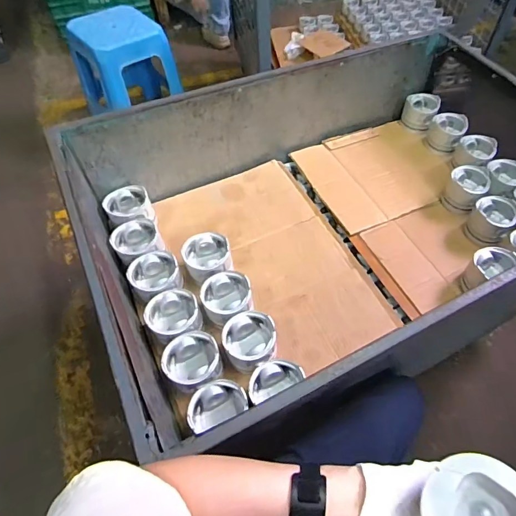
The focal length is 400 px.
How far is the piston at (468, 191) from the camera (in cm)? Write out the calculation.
Edges: (443, 188), (490, 188)
Actual size ≈ 12.7 cm
Size in pixels = 490 - 443 = 47 px
Distance = focal length * actual size / size in pixels = 400 * 12.7 / 47 = 108.1 cm
